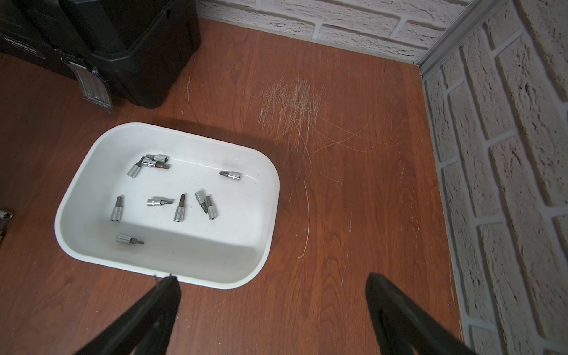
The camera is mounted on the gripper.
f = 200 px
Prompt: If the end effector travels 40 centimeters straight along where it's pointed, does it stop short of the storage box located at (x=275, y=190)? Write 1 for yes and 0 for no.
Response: 0

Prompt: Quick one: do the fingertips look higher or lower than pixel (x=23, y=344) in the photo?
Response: higher

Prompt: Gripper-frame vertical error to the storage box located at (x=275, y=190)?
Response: down: 4.7 centimeters

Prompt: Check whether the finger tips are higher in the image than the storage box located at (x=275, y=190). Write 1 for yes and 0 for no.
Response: 0

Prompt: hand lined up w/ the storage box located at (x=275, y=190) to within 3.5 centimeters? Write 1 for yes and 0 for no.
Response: 0

